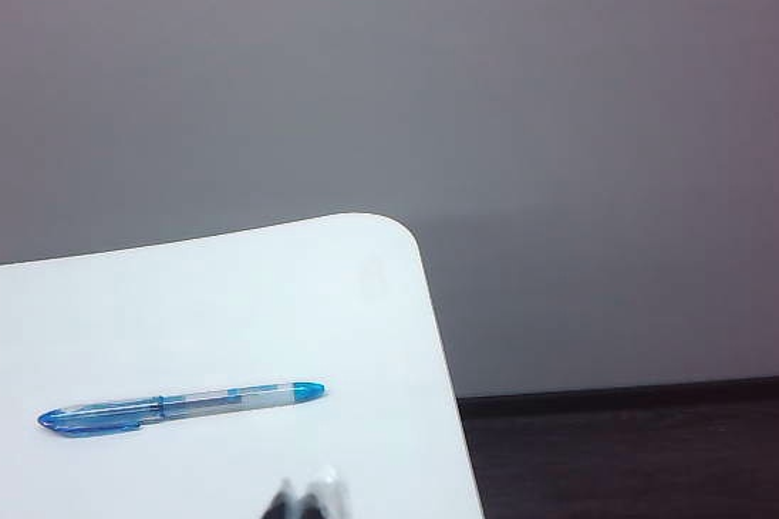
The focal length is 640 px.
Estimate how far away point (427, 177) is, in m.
0.832
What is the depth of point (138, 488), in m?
0.321
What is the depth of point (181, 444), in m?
0.340
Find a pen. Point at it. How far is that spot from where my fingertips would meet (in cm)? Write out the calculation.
Where the fingertips would meet: at (288, 509), depth: about 9.6 cm
Pen: at (121, 415), depth: about 35.4 cm
Forward = object depth - fingertip depth = 35.4 - 9.6 = 25.8 cm
Right of the fingertips: about -11.5 cm
Down from the fingertips: about 4.9 cm
Distance = sqrt(forward^2 + right^2 + down^2) = sqrt(25.8^2 + (-11.5)^2 + 4.9^2) = 28.7 cm
